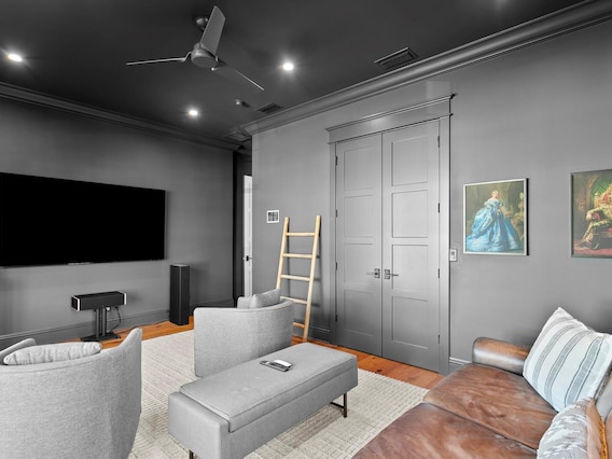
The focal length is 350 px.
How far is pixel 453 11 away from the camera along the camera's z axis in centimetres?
259

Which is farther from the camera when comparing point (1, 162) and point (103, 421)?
point (1, 162)

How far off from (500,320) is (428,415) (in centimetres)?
168

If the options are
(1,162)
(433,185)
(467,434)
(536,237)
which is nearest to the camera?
(467,434)

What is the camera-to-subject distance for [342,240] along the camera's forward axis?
425 cm

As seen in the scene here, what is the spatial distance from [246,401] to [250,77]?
10.3 ft

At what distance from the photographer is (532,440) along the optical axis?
148cm

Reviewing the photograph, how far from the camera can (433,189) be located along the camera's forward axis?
11.2 feet

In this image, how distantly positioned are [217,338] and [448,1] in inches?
125

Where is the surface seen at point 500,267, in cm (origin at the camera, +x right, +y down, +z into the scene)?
(169, 33, 300)

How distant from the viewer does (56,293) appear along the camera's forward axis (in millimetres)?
4473

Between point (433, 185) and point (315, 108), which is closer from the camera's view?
point (433, 185)

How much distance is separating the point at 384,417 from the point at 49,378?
6.83ft

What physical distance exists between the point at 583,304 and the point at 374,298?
1.89m

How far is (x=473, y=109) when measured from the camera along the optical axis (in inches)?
125

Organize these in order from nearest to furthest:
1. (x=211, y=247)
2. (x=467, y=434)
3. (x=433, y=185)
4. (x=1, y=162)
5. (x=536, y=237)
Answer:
(x=467, y=434)
(x=536, y=237)
(x=433, y=185)
(x=1, y=162)
(x=211, y=247)

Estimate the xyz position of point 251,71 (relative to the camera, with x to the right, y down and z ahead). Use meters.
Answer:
(-0.55, -1.61, 3.61)

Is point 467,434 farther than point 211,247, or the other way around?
point 211,247

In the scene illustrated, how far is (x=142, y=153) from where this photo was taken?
530 centimetres

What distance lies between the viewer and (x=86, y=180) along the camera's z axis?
15.5 feet

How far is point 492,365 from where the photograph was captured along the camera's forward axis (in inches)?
88.8

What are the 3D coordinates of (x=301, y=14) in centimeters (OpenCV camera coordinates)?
(-3, -164, 268)

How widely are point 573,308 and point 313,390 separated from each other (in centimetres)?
209
